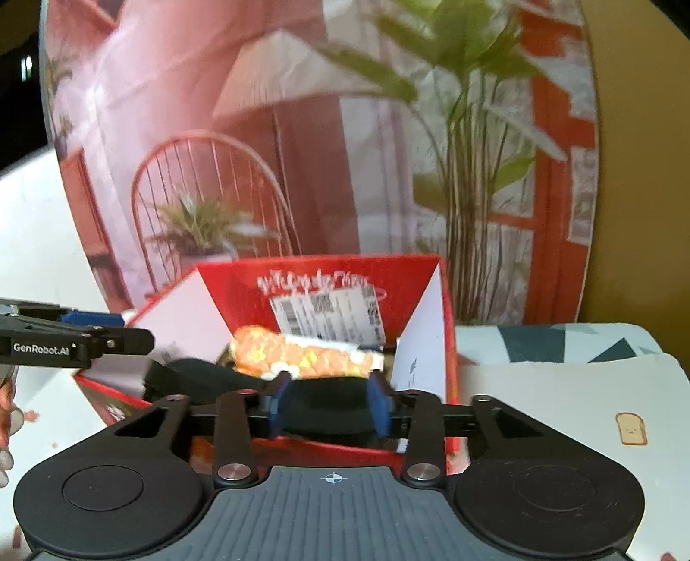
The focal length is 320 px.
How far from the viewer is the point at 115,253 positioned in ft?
2.335

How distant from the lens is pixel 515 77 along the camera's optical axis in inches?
12.14

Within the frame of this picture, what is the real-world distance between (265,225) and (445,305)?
0.402 m

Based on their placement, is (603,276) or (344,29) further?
(603,276)

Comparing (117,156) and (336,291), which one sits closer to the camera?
(336,291)

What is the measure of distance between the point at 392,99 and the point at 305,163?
0.169 meters

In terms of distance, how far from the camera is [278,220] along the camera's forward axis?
54.4cm

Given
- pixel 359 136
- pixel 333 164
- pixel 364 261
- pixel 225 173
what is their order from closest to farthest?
pixel 364 261, pixel 359 136, pixel 333 164, pixel 225 173

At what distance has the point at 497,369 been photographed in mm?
332

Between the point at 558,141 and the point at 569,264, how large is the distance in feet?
0.638

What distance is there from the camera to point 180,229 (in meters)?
0.611

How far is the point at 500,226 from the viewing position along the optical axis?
43.0 centimetres

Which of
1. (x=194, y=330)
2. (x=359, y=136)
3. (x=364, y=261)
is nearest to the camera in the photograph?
(x=364, y=261)

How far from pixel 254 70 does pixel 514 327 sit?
55.4 centimetres

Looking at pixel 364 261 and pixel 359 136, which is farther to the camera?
pixel 359 136

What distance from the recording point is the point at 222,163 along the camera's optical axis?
20.02 inches

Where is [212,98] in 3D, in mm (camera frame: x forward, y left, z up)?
(445, 206, 348)

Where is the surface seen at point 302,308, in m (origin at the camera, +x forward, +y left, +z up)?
(0.382, 0.036, -0.009)

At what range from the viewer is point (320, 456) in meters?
0.133

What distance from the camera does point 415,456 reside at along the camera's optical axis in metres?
0.062

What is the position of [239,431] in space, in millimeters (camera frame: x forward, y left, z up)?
(71, 22, -32)

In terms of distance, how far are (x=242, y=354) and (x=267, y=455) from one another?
18.2 cm

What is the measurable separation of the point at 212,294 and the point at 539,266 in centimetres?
49.1
